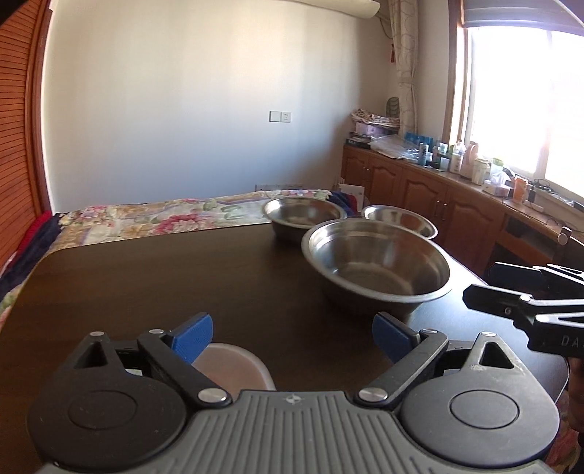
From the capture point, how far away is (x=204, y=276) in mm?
316

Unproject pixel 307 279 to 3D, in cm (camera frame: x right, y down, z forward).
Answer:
(1.5, 3.2, 32.9)

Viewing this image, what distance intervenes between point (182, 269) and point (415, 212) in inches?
59.55

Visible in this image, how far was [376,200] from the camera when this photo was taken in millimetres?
1882

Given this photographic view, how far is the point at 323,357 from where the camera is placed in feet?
0.740

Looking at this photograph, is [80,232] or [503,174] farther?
[503,174]

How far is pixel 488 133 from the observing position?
53.09 inches

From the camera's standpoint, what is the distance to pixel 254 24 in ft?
4.795

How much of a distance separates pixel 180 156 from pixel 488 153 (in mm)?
2086

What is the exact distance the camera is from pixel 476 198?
3.603ft

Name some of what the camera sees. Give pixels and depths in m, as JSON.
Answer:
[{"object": "table", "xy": [164, 284], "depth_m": 0.294}, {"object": "bedspread", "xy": [164, 215], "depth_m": 1.116}]

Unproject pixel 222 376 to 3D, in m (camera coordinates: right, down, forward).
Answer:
(-0.055, 0.095, 0.187)

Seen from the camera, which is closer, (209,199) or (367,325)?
(367,325)

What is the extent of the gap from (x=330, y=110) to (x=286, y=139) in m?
0.453

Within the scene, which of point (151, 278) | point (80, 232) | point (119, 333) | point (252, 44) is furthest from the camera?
point (252, 44)

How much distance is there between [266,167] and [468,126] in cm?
158.2

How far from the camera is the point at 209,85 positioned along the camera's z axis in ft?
5.268

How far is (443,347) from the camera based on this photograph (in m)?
0.079
